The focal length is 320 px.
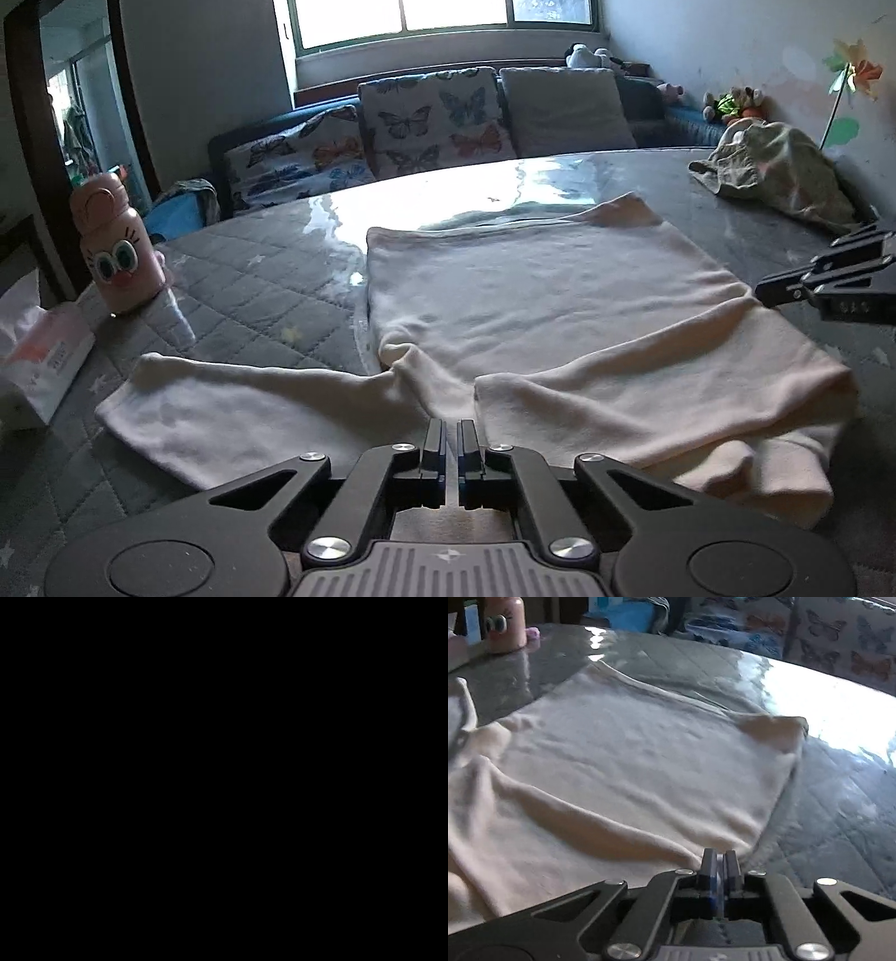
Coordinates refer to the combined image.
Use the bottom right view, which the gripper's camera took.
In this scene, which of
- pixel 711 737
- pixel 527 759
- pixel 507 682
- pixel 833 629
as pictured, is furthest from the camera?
pixel 833 629

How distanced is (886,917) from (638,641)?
1.926ft

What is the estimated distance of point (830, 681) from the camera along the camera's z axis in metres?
0.451

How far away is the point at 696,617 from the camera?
1658mm

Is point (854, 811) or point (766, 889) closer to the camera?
point (766, 889)

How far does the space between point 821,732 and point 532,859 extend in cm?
30.4

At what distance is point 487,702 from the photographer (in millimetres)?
365

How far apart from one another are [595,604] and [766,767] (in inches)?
135.72

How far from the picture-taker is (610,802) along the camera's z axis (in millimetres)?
233

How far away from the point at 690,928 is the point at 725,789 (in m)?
0.120

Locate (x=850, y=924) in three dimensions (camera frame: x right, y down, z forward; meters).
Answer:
(0.038, 0.033, 0.058)

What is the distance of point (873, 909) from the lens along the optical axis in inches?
2.55

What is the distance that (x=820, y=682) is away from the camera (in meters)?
0.441

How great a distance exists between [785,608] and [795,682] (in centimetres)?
137.6

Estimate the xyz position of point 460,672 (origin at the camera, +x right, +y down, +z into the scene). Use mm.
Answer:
(-395, -191, 471)

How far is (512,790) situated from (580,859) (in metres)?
0.091

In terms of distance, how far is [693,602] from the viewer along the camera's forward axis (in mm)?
1674

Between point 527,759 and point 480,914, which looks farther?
point 527,759

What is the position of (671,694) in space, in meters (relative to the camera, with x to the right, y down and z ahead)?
(-0.002, -0.098, 0.365)

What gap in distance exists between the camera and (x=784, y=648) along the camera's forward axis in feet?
5.077

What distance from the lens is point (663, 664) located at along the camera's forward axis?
45.9cm

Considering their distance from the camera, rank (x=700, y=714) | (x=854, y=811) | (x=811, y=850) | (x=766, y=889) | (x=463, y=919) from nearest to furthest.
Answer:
1. (x=766, y=889)
2. (x=463, y=919)
3. (x=811, y=850)
4. (x=854, y=811)
5. (x=700, y=714)

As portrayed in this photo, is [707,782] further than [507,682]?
No
